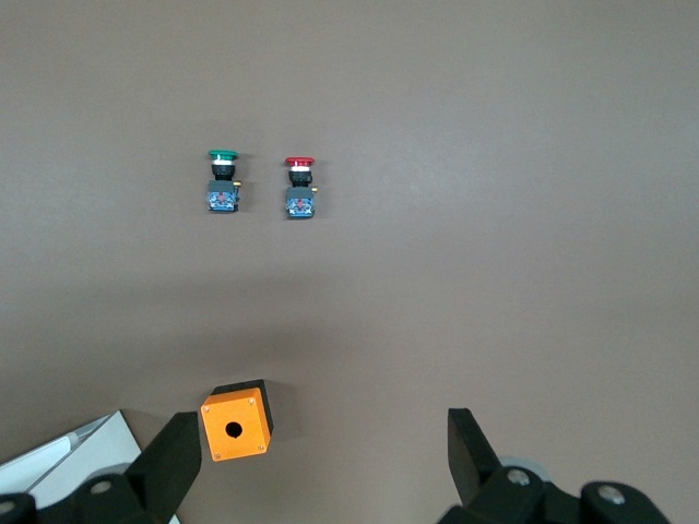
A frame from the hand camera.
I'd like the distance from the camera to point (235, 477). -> about 24.4 inches
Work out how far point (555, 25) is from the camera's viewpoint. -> about 21.8 inches
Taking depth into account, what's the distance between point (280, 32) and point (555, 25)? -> about 14.3 inches
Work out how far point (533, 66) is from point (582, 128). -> about 4.2 inches
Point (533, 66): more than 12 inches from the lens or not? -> yep
